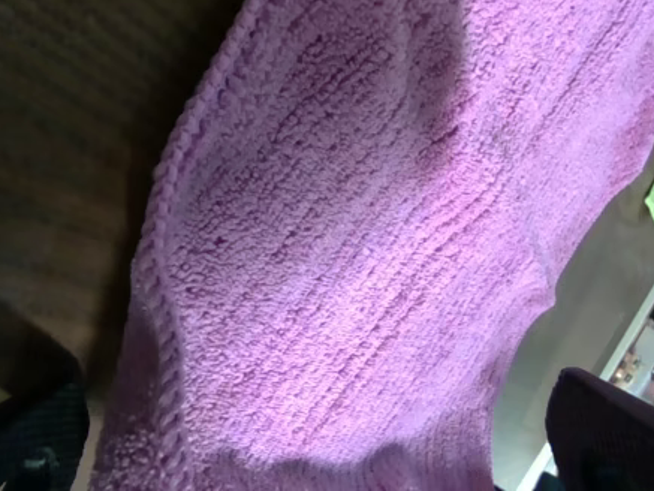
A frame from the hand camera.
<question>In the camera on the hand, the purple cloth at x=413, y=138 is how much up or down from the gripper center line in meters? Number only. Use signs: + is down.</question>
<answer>-0.034</answer>
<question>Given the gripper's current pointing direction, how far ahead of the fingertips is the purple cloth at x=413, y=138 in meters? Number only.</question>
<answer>0.060</answer>
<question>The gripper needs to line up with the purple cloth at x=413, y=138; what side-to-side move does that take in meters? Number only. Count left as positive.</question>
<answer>-0.031</answer>
